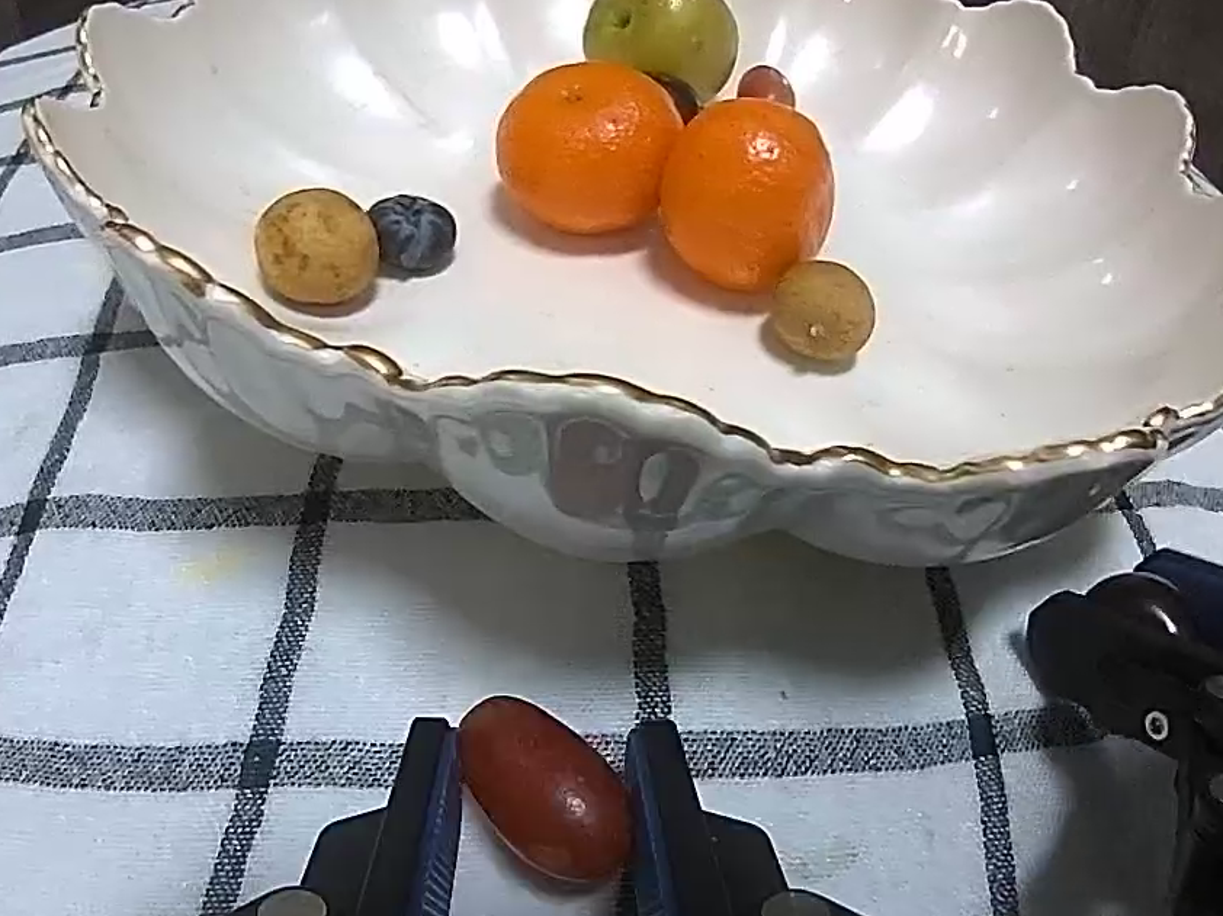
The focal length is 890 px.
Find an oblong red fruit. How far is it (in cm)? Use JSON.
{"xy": [548, 793], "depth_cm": 11.4}
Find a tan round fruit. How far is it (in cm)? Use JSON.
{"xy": [314, 237], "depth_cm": 17.6}
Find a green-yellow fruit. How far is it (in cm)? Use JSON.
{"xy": [661, 21], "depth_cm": 23.0}
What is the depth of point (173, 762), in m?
0.132
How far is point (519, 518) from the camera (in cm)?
12.0
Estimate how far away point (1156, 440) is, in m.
0.090
